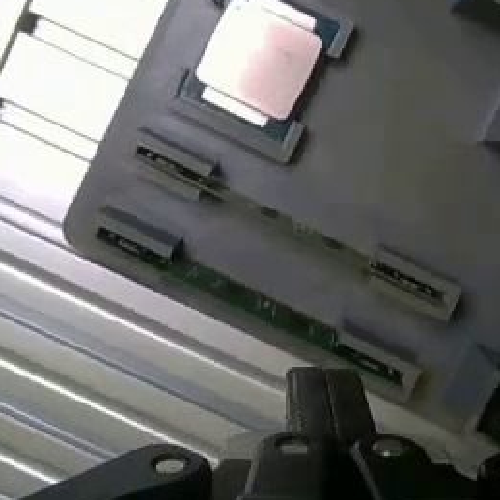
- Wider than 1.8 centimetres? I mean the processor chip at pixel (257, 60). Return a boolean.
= true
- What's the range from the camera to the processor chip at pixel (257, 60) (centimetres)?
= 30.5
